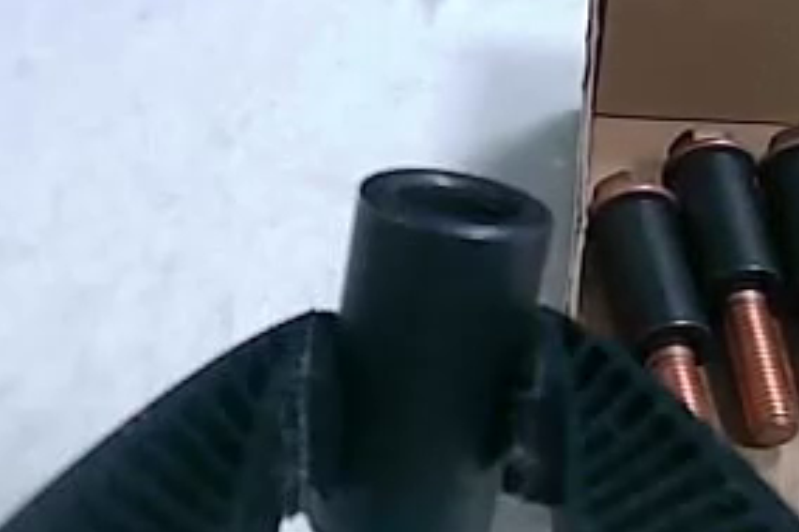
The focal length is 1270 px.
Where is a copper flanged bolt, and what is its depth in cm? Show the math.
Pixel: (710, 170)
Edges: (711, 293), (781, 272)
Apparent span = √((781 − 711)² + (293 − 272)²) = 73 px
Real span ≈ 1.4 cm
Distance from the camera = focal length × real span ÷ apparent span = 1270 × 1.4 ÷ 73 = 24.4 cm
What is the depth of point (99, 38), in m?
0.328
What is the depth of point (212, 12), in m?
0.336
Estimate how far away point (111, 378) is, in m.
0.246
